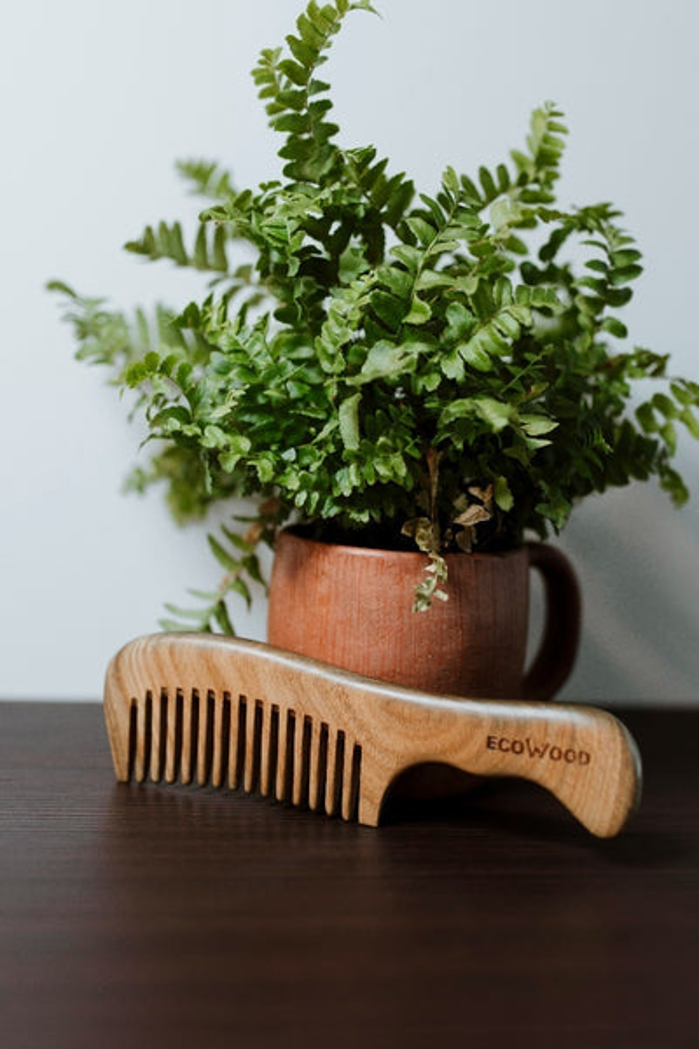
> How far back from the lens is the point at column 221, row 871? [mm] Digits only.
562
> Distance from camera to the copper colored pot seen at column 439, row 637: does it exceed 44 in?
no
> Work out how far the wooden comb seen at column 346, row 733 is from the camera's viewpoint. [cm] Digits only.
59.3
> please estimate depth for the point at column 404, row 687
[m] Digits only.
0.586
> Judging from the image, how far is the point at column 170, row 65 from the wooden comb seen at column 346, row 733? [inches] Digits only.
11.9
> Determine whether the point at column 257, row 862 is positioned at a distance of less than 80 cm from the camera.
yes
